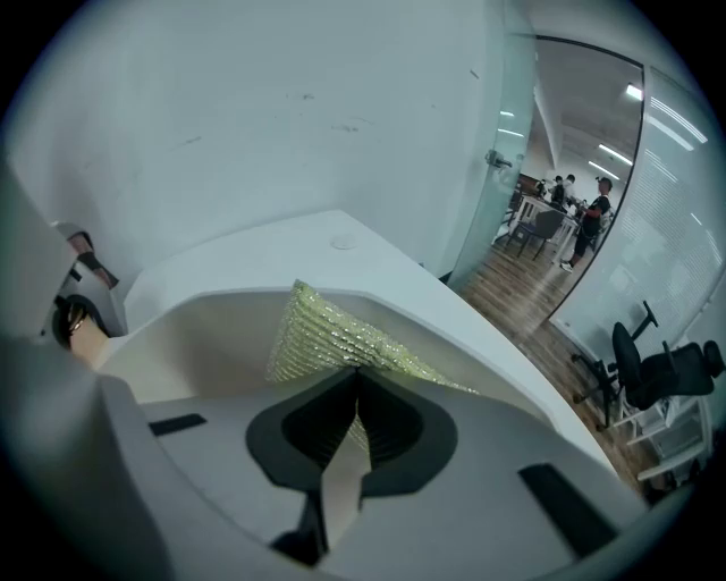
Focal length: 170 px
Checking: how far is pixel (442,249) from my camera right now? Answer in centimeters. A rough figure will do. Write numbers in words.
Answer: one hundred seven centimetres
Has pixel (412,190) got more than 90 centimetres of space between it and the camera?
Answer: no
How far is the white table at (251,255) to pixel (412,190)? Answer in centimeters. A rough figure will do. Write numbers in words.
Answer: sixty-three centimetres
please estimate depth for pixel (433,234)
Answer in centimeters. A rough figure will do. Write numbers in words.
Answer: ninety-one centimetres
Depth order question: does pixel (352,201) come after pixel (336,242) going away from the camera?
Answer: yes
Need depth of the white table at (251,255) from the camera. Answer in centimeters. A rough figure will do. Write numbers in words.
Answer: thirty-one centimetres
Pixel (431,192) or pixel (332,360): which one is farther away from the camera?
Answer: pixel (431,192)
